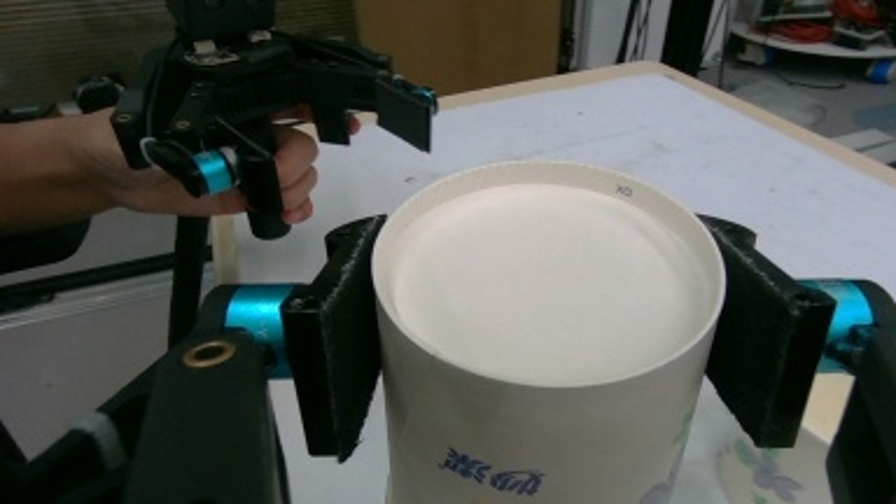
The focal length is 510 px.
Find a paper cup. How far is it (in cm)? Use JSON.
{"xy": [551, 276], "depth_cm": 8.8}
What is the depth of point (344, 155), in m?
0.47
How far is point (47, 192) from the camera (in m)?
0.28
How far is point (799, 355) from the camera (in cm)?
7.6
